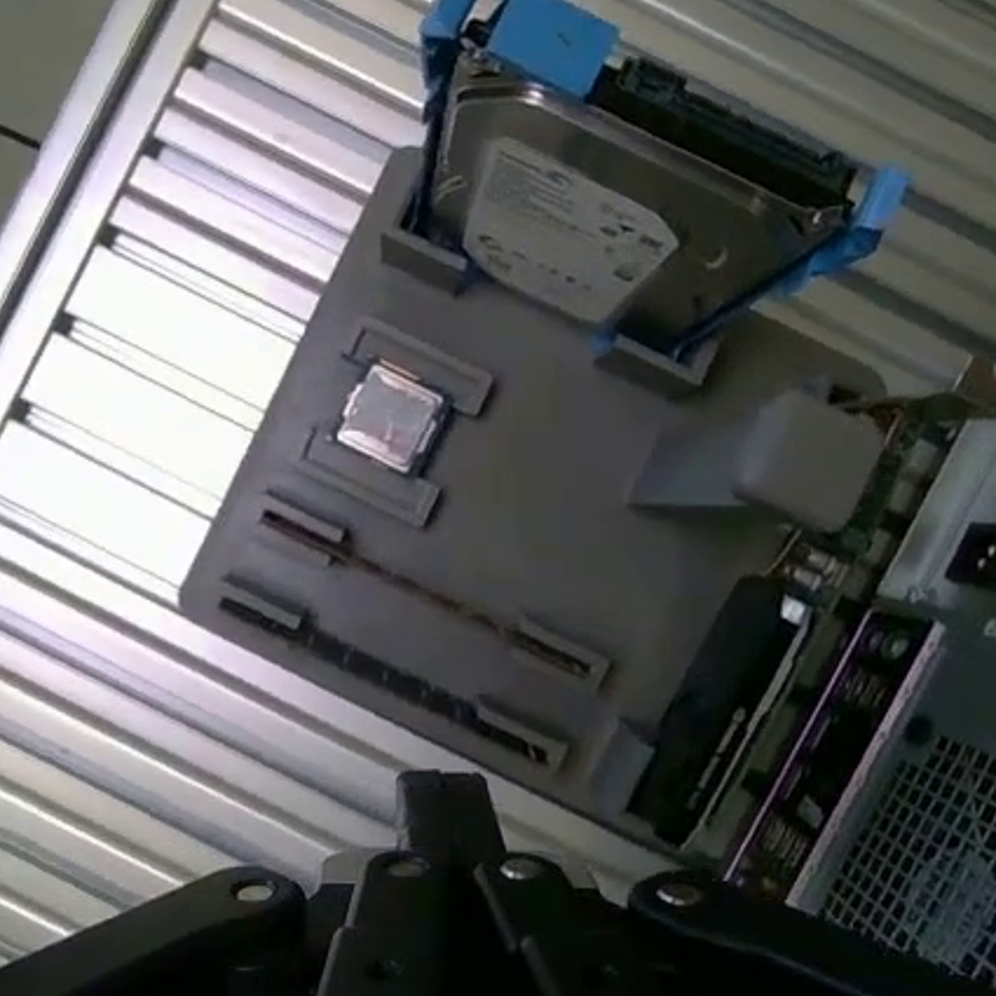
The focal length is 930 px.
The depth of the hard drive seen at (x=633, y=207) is 24.7 cm.
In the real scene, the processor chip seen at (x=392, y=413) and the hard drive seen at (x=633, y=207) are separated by 13.0 cm, point to point.
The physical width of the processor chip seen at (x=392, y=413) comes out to 3.6 cm.
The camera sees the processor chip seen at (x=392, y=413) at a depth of 35.2 cm.
